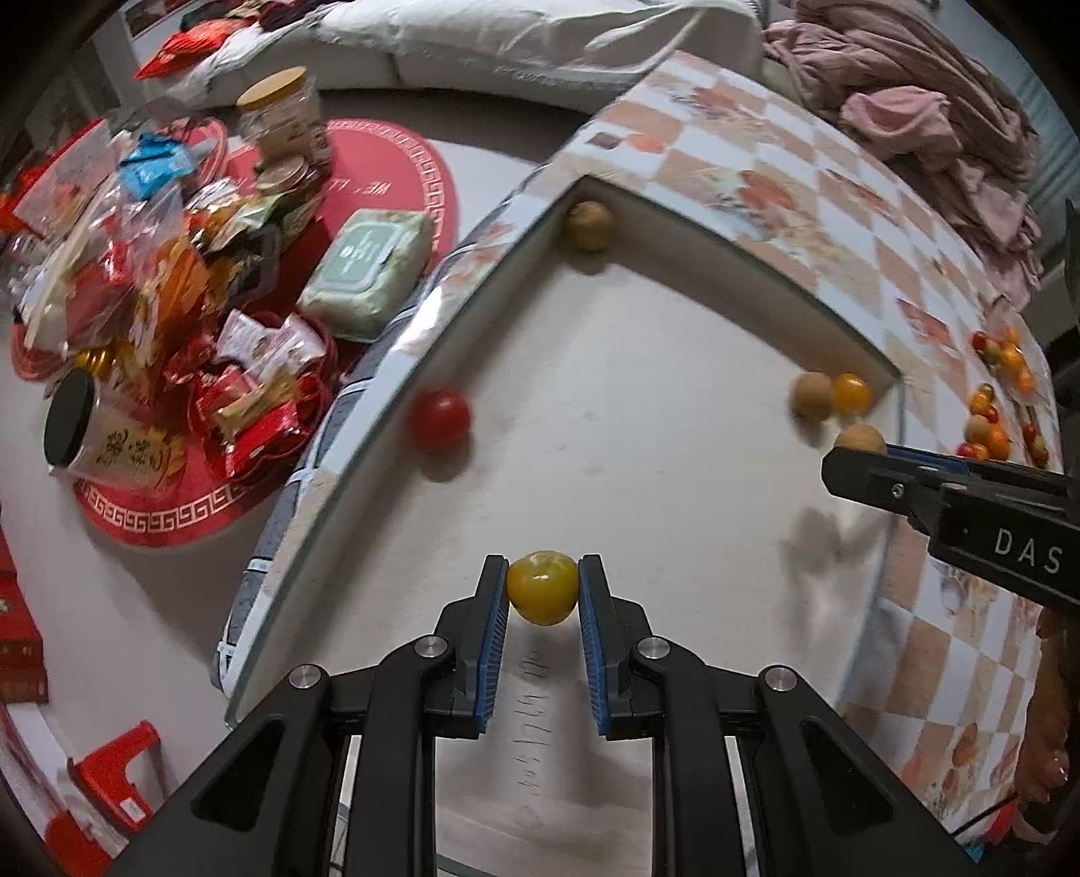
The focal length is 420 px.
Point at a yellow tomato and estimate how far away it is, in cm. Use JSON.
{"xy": [541, 579], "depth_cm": 10.8}
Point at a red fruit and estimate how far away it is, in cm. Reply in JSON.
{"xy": [440, 418], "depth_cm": 14.7}
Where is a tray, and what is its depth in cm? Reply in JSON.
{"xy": [635, 434], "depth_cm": 17.1}
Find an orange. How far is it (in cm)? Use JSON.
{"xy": [852, 397], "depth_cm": 17.5}
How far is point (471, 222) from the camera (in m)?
0.863
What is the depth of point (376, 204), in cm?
44.2
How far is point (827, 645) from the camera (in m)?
0.154
